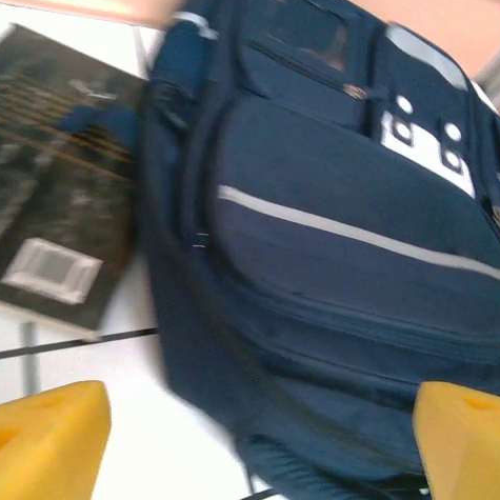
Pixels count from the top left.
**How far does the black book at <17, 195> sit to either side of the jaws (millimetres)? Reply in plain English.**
Roughly 142 millimeters to the left for the black book at <17, 195>.

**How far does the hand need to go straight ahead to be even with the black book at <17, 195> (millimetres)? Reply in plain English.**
That'd be 161 millimeters.

